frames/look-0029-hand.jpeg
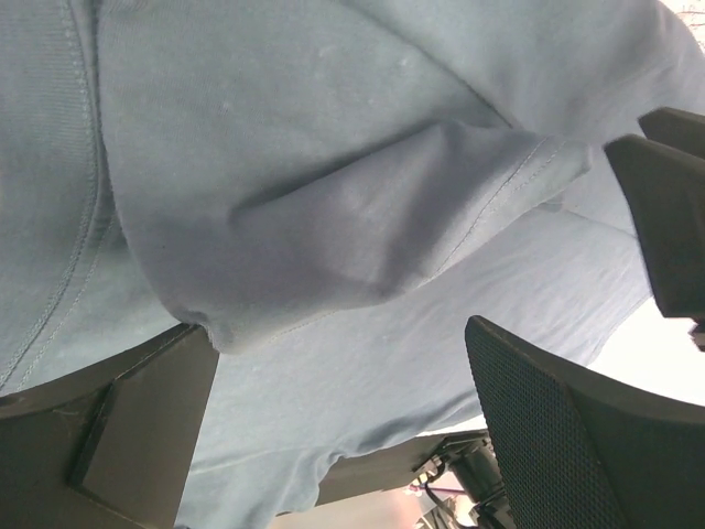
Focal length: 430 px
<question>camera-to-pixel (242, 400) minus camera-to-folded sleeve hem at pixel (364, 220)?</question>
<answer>10.1 centimeters</answer>
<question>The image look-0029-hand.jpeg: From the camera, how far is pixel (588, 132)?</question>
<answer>23.4 centimeters</answer>
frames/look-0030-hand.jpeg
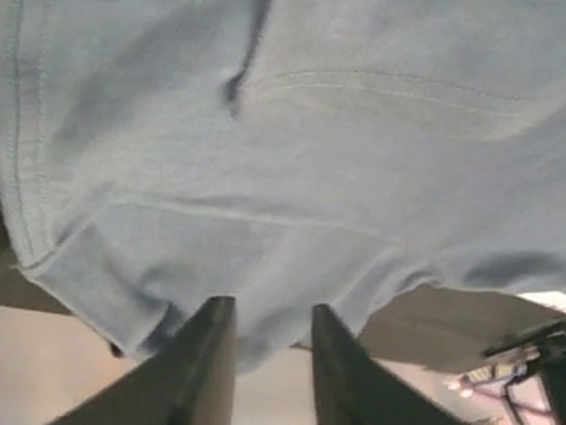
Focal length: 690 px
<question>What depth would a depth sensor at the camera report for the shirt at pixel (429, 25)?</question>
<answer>19.1 centimeters</answer>
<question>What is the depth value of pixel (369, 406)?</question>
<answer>8.5 centimeters</answer>
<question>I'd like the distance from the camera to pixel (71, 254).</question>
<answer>24.8 centimeters</answer>
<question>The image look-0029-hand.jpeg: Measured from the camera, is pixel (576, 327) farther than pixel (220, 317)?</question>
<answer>yep</answer>
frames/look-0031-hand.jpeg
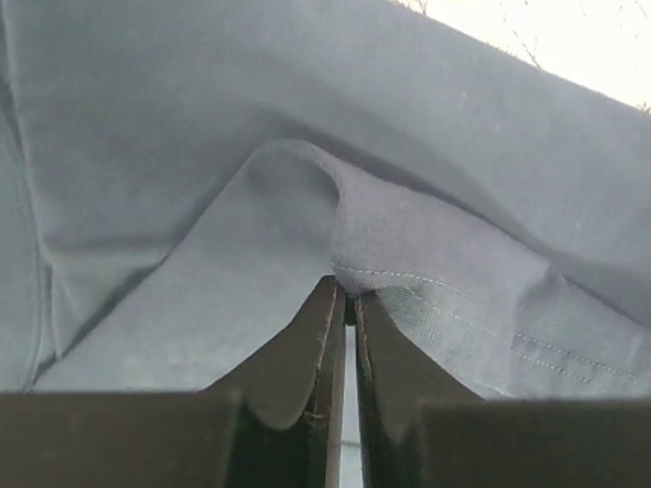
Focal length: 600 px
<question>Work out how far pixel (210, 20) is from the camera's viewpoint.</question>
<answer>15.2 centimeters</answer>
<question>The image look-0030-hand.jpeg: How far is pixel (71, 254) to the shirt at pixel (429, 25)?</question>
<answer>14.5 centimeters</answer>
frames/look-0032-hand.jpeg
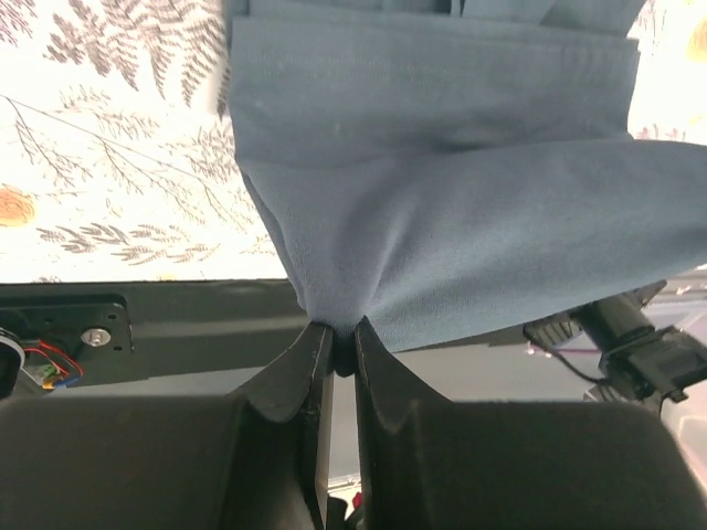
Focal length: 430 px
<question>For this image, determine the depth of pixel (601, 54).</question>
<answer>26.2 centimeters</answer>
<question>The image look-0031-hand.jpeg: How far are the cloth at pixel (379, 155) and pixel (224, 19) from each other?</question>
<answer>6.1 centimeters</answer>
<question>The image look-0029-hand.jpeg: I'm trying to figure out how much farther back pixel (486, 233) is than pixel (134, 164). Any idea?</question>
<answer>3.0 centimeters</answer>
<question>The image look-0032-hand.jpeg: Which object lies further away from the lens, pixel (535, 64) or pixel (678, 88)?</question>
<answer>pixel (678, 88)</answer>
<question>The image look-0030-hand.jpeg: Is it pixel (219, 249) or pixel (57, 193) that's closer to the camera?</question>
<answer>pixel (57, 193)</answer>
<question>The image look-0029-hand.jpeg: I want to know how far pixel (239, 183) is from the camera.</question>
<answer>15.7 centimeters</answer>
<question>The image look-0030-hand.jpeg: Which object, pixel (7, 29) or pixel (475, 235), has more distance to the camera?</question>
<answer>pixel (475, 235)</answer>
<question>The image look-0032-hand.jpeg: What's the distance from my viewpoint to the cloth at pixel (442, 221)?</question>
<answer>17.8 centimeters</answer>
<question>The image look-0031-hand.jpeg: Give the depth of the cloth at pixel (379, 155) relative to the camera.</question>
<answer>18.2 centimeters</answer>
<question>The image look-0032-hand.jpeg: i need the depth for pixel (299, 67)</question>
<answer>21.7 centimeters</answer>
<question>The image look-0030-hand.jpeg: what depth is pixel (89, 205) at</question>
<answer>23.7 centimeters</answer>
